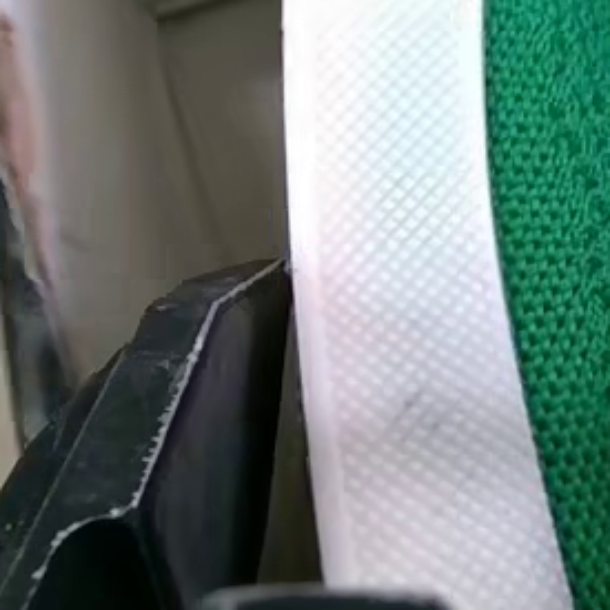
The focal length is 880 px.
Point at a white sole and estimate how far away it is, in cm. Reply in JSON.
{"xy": [429, 489], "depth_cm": 7.9}
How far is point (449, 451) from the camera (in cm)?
8.0
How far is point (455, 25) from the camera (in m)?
0.094
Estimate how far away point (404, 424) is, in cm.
8.1
